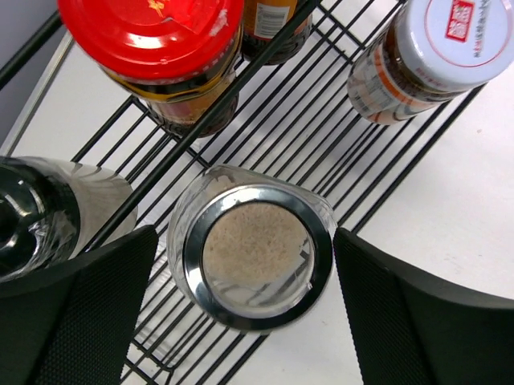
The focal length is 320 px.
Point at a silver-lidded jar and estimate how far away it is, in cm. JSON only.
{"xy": [250, 234], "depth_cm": 14.0}
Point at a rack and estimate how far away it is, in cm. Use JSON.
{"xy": [297, 131], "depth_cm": 38.7}
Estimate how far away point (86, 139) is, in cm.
37.5
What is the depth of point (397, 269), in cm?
9.3
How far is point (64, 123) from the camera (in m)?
0.376
